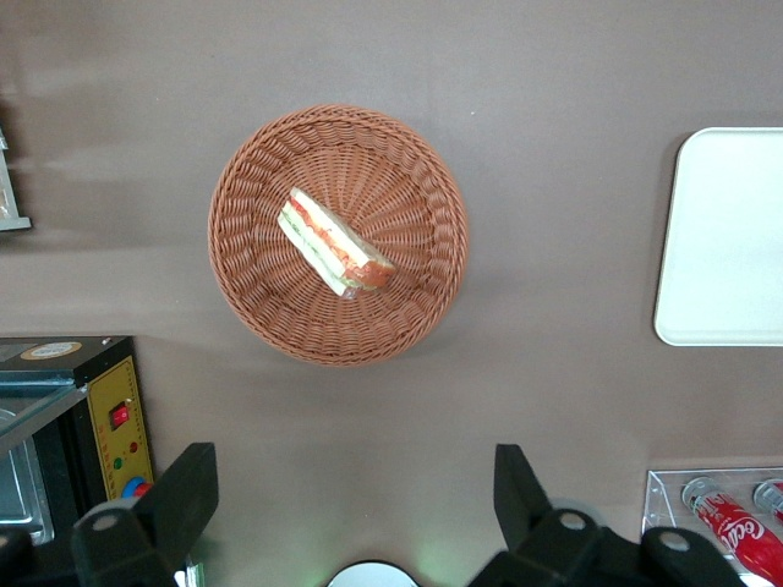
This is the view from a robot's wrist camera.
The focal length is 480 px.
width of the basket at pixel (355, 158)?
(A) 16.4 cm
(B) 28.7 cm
(B) 28.7 cm
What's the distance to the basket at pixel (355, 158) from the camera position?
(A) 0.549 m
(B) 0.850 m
(A) 0.549 m
